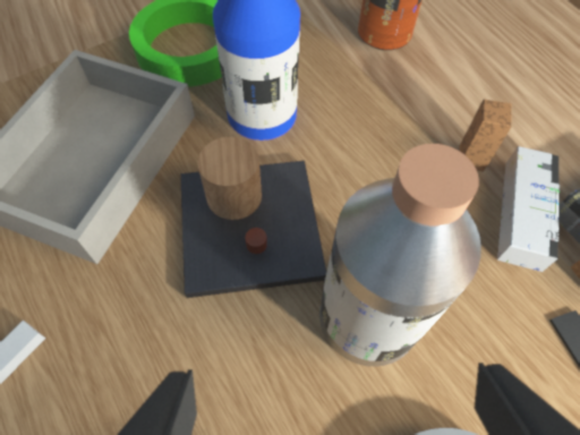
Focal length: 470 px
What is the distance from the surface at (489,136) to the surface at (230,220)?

Approx. 20.1 centimeters

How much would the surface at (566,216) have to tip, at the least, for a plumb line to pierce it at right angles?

Approx. 90 deg

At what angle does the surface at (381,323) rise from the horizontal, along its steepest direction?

Approx. 90 deg

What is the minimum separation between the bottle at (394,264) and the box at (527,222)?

Approx. 7.2 centimeters

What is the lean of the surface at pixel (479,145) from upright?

Approx. 0 deg

